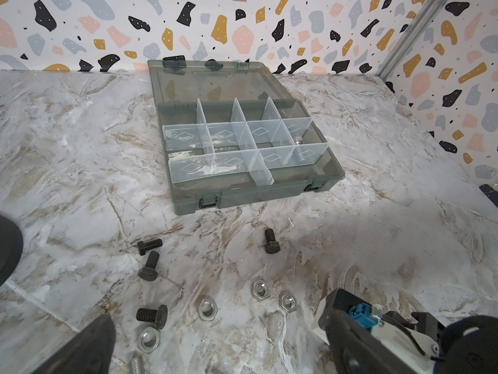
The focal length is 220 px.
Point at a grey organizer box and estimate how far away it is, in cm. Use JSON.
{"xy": [253, 172], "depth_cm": 38.5}
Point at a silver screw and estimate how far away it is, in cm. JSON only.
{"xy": [137, 361], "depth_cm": 23.8}
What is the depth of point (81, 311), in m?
0.259
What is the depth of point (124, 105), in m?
0.437
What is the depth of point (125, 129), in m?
0.407
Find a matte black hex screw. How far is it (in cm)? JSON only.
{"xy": [154, 316], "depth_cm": 25.6}
